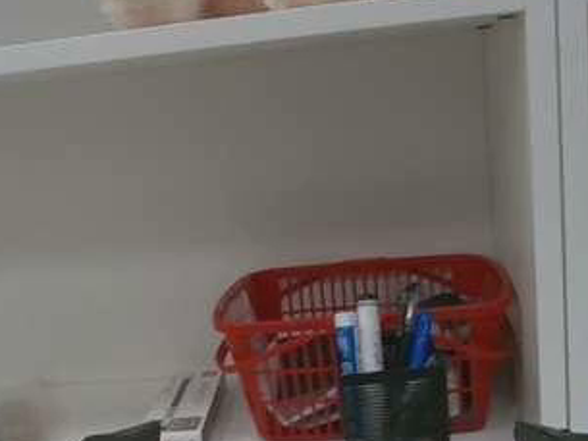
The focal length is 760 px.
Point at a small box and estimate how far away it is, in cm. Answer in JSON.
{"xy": [187, 405], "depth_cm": 69.6}
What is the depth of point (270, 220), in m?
0.77
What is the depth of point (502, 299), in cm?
59.5
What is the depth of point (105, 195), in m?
0.78
